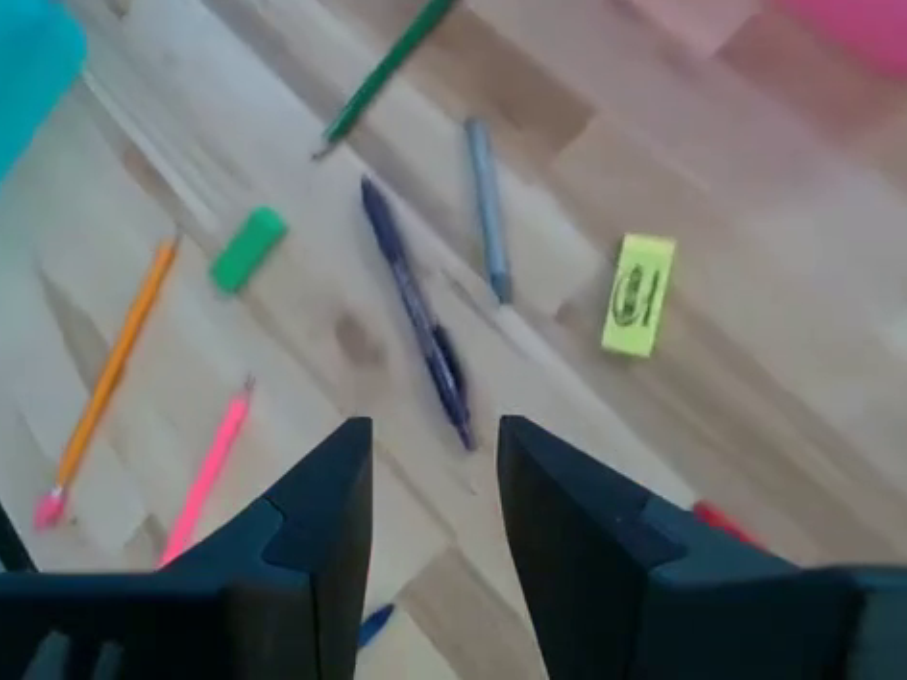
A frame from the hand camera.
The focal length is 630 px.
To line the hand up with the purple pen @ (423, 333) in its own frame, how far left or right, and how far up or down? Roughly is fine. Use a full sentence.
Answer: In the tool frame, pointing the fingers straight at the purple pen @ (423, 333) calls for a shift of 0.01 meters to the right and 0.05 meters down.
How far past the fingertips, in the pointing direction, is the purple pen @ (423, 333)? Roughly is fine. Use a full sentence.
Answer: Along where the gripper points, the separation between its tips and the purple pen @ (423, 333) is 0.18 meters.
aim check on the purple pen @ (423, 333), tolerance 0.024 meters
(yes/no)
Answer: No
